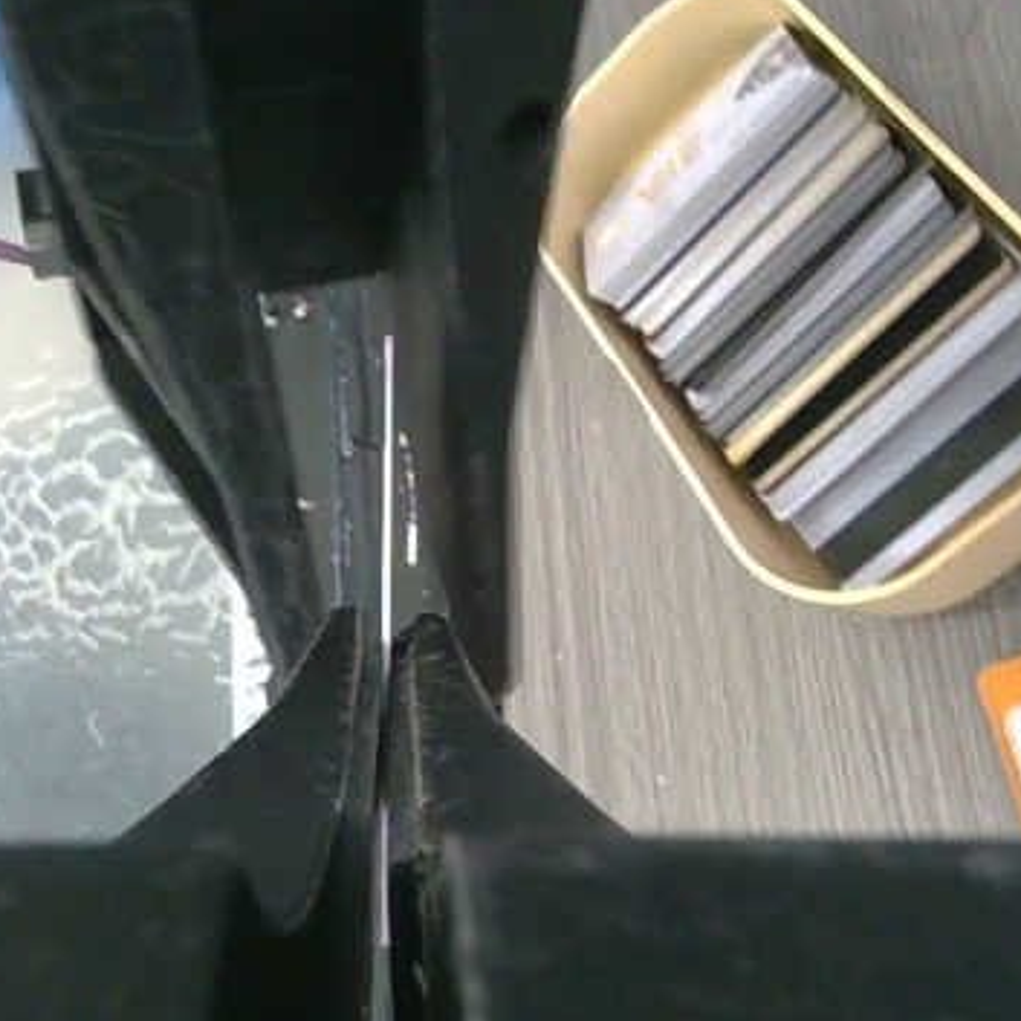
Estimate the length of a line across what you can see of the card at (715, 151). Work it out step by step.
True size ≈ 8.6 cm
Endpoints: (587, 278), (810, 59)
Apparent size = √((810 - 587)² + (278 - 59)²) = 313 px
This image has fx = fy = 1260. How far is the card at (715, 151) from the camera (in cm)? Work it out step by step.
Depth = focal length × true size / apparent size = 1260 × 8.6 / 313 = 34.6 cm
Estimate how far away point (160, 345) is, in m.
0.158
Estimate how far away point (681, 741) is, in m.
0.367
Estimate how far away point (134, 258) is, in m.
0.150
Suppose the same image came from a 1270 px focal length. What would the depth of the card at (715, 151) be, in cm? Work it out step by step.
Depth = focal length × true size / apparent size = 1270 × 8.6 / 313 = 34.9 cm
